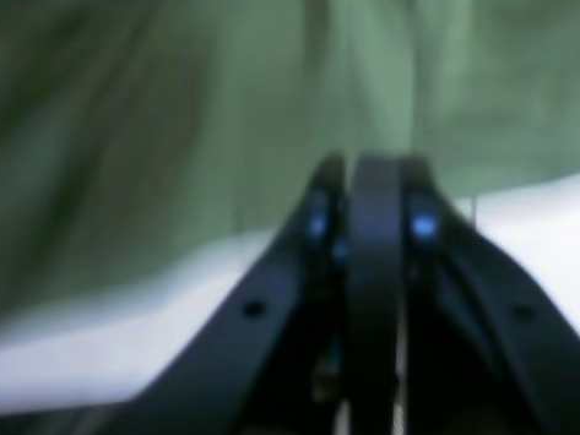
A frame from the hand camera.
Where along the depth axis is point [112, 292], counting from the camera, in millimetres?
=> 208 millimetres, roughly.
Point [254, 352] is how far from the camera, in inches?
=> Somewhere near 3.0 inches.
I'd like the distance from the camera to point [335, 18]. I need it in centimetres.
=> Roughly 18.5 centimetres from the viewpoint.
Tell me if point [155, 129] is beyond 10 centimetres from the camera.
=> yes
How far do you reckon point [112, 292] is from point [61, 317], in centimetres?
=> 1.7 centimetres
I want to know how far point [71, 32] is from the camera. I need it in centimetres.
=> 19.2 centimetres from the camera.
